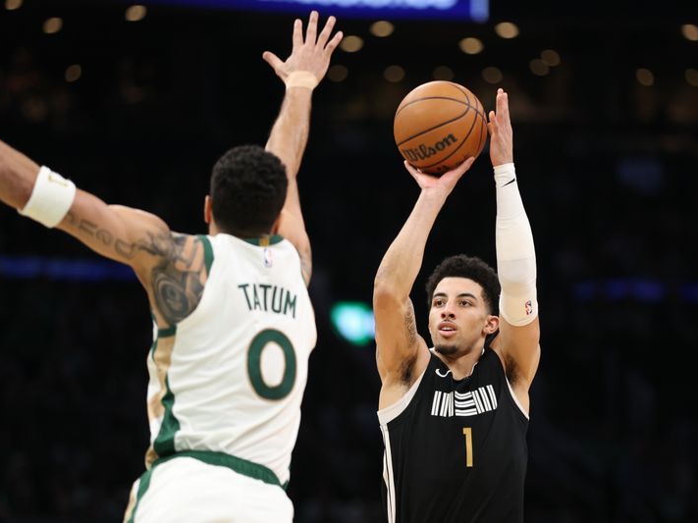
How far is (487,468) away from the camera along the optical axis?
10051mm

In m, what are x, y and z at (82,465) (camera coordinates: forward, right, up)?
(26.71, -3.29, -2.53)

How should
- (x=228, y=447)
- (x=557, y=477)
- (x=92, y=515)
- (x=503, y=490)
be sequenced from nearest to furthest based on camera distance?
(x=228, y=447) < (x=503, y=490) < (x=92, y=515) < (x=557, y=477)

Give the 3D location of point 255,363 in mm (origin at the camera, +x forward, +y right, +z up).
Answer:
(7256, -314, -343)

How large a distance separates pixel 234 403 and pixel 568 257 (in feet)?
89.2

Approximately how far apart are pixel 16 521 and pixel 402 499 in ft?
49.0

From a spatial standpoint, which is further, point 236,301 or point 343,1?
point 343,1

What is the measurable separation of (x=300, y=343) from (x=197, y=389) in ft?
1.86

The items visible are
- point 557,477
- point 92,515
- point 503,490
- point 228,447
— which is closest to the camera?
point 228,447

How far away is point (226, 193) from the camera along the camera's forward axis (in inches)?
292

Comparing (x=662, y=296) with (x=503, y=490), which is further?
(x=662, y=296)

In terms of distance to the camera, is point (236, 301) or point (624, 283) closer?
point (236, 301)

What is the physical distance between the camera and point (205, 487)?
272 inches

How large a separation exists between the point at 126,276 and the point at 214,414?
25566mm

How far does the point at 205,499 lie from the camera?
22.6 feet

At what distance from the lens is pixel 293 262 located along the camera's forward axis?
25.6ft

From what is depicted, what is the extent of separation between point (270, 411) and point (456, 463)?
9.65 feet

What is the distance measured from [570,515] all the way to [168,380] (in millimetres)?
21273

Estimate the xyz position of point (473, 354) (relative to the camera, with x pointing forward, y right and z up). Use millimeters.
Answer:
(10887, 630, -471)

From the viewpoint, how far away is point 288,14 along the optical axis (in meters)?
27.1

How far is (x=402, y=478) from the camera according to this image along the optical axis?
10327mm

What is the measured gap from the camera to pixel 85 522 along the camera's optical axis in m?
24.8

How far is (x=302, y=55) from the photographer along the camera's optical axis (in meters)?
10.1
